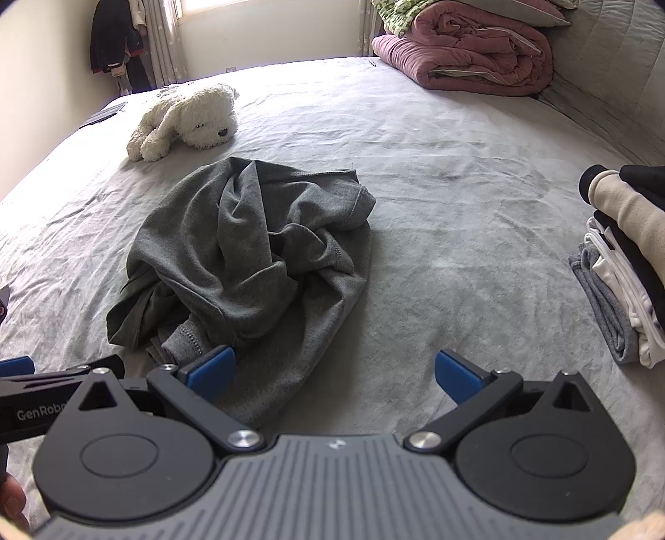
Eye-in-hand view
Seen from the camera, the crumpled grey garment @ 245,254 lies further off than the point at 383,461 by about 17.3 cm.
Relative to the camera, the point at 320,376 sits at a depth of 21.4 cm.
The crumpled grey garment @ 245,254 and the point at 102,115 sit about 156.3 cm from each other.
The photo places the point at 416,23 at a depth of 65.9 cm.
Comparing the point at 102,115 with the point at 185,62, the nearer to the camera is the point at 102,115.
